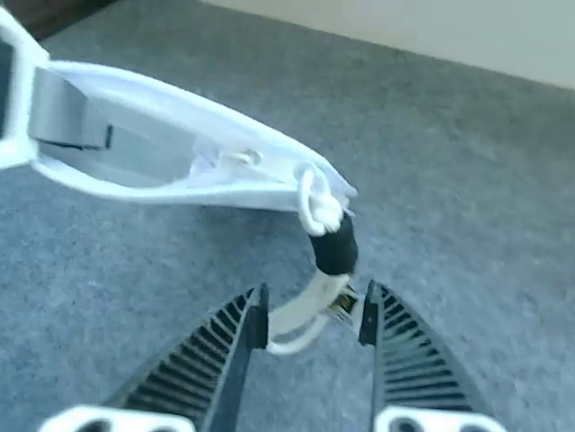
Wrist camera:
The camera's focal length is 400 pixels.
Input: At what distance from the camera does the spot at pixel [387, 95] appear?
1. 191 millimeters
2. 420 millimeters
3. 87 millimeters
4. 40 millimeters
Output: 2
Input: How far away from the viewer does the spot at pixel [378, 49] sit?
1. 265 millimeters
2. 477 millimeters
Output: 2
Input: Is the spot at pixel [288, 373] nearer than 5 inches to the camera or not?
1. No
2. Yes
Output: 1
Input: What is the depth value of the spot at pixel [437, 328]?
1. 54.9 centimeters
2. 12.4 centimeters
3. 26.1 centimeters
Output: 3
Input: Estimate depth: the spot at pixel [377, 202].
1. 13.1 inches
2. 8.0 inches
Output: 1
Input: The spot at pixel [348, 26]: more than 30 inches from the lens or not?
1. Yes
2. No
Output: 2
